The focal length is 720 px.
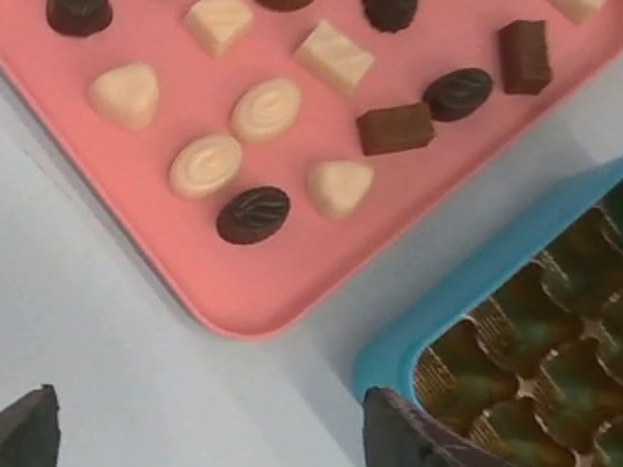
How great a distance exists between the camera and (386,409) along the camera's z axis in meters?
0.129

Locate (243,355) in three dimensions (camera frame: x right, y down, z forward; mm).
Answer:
(-33, 59, 341)

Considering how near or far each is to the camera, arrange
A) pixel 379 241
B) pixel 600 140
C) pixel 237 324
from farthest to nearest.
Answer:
pixel 600 140
pixel 379 241
pixel 237 324

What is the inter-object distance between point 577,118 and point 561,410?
170 millimetres

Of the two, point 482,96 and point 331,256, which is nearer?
point 331,256

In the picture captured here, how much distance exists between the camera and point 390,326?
0.360 metres

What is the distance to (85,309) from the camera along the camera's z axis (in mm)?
322

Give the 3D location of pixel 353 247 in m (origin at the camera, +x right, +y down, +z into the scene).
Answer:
(0.020, 0.008, 0.367)

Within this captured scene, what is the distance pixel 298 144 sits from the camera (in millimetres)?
367

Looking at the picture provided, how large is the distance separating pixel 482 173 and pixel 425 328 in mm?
114

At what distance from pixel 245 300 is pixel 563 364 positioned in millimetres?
149

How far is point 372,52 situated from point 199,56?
9.1cm

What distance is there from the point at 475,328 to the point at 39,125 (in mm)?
221

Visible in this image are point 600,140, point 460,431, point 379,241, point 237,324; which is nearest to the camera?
point 460,431

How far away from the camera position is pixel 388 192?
378mm

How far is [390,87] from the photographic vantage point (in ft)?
1.275

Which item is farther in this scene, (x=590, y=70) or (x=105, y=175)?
(x=590, y=70)

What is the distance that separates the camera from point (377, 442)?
134 millimetres

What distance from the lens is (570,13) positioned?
428mm

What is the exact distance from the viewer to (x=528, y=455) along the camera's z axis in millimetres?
327

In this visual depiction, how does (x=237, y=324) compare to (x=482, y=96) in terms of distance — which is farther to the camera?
(x=482, y=96)

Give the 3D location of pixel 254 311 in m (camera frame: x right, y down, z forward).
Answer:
(-0.028, 0.038, 0.344)

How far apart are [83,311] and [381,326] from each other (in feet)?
0.483
